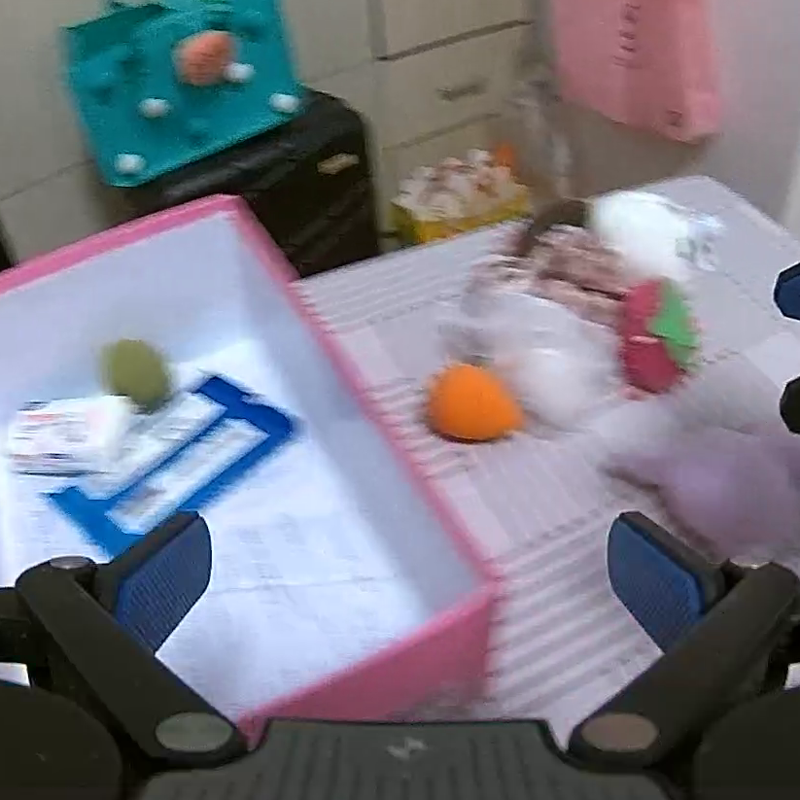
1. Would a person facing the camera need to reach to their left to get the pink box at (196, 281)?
No.
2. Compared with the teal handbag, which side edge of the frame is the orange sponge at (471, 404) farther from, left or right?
Left.
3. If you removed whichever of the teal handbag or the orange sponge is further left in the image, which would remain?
The orange sponge.
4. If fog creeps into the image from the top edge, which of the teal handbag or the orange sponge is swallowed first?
The teal handbag.
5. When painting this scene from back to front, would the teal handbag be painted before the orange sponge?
Yes.
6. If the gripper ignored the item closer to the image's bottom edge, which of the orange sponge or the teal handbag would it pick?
The teal handbag.
